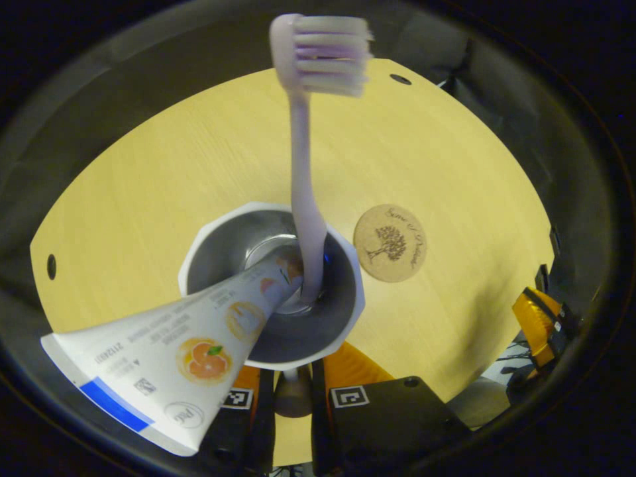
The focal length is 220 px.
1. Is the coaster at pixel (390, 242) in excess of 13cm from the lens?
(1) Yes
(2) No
1
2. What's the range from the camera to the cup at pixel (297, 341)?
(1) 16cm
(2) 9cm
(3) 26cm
2
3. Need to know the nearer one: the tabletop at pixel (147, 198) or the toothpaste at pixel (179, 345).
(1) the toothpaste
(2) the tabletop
1
